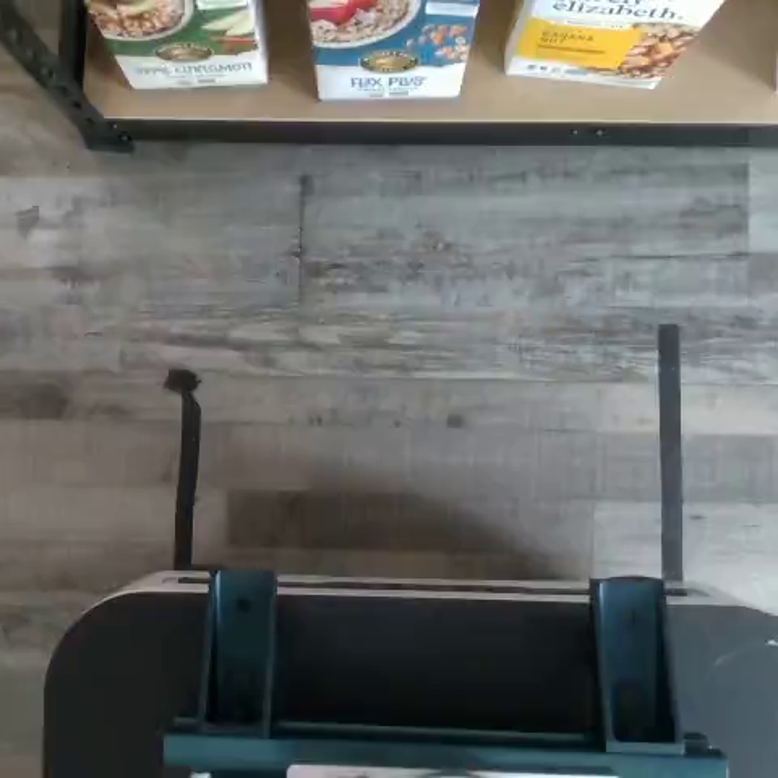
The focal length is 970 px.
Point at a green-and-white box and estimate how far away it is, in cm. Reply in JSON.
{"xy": [183, 42], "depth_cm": 80.8}
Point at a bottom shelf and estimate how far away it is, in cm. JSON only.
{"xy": [389, 112], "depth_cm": 89.2}
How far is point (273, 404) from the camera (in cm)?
97.2
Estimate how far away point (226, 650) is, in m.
0.62
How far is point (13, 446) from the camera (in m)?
1.00
